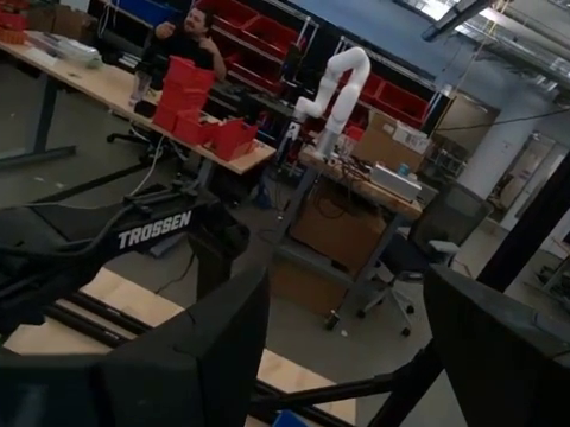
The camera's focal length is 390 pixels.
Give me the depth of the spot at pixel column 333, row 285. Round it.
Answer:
Maybe 2.5 metres.
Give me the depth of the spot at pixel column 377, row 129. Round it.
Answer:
Maybe 2.6 metres.
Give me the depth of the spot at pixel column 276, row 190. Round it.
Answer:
Maybe 4.1 metres.
